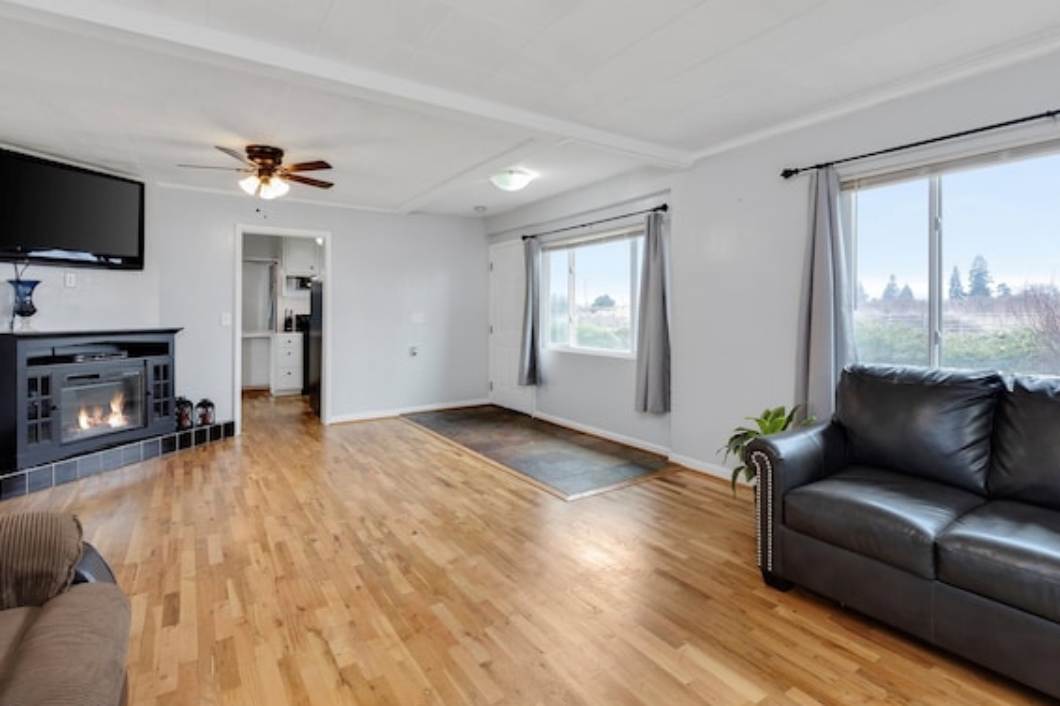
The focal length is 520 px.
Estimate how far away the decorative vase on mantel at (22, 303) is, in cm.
385.0
